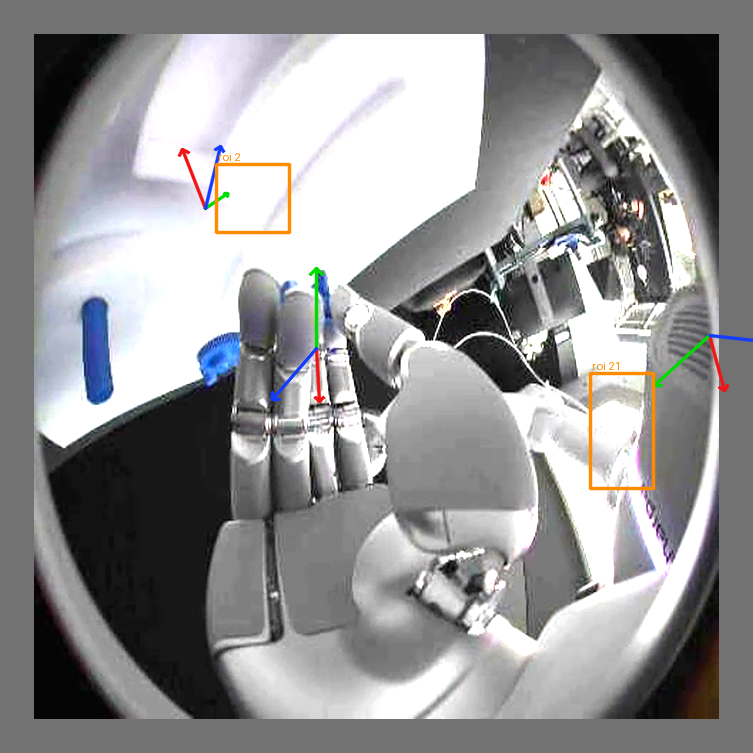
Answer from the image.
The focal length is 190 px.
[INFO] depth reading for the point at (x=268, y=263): 127 millimeters.
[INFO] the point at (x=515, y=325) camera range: 1017 millimeters.
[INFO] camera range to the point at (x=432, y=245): 298 millimeters.
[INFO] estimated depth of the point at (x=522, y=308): 933 millimeters.
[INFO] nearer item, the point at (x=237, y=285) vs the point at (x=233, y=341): The point at (x=237, y=285).
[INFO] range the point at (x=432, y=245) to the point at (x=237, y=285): 304 millimeters.
